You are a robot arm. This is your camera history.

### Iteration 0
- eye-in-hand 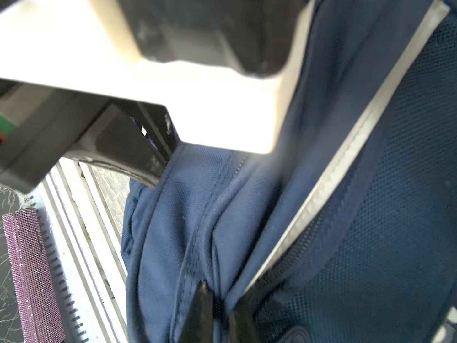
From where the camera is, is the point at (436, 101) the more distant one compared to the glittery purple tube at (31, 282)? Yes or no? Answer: no
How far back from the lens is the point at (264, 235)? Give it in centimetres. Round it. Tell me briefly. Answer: Depth: 9 centimeters.
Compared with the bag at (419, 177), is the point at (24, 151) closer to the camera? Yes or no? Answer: yes

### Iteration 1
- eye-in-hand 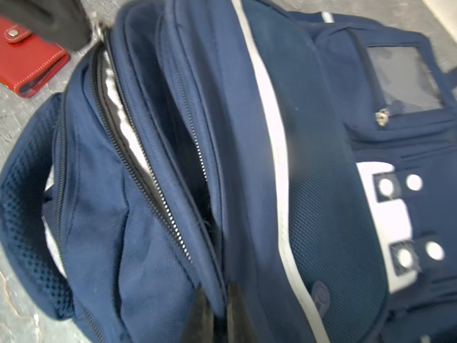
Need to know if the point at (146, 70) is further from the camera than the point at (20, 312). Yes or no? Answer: no
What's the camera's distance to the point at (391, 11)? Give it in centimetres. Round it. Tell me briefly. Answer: Looks like 36 centimeters.
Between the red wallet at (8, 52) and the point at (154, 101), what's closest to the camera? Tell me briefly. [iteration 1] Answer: The closer one is the point at (154, 101).
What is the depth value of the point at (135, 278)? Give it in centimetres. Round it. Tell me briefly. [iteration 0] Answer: Close to 12 centimeters.
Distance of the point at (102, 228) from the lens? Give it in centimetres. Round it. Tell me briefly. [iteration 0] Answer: I'd estimate 31 centimeters.
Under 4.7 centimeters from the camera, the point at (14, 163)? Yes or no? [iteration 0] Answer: no
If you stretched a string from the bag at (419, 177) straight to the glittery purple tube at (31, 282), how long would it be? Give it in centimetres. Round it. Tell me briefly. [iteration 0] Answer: About 42 centimeters, straight-line.
